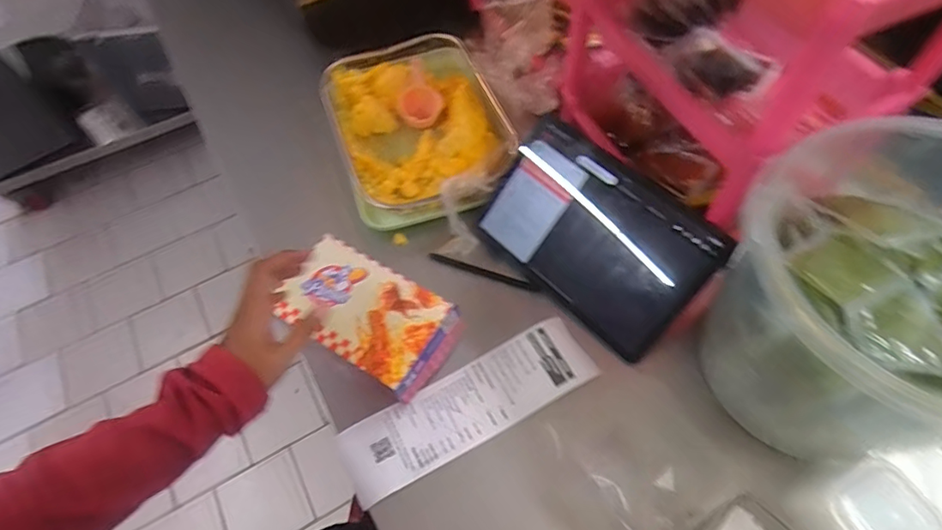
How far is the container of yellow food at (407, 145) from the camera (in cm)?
72.4
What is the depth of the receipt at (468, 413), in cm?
54.3
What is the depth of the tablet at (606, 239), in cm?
57.4
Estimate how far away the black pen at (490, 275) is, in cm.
63.4
